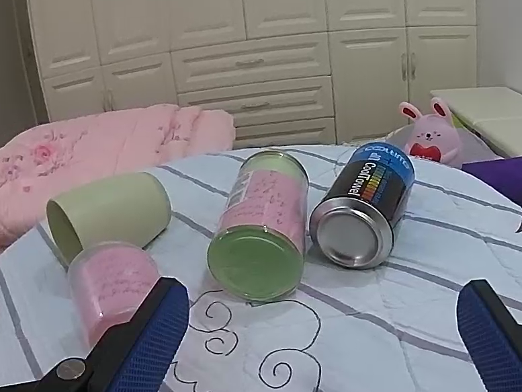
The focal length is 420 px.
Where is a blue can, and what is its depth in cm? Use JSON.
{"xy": [356, 218], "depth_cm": 28.8}
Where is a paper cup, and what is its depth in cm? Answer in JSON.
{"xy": [128, 209], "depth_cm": 32.6}
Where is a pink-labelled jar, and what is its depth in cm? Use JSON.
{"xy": [113, 276], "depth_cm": 22.9}
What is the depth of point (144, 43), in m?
1.857
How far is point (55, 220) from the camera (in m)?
0.322
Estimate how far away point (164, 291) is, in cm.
10.2
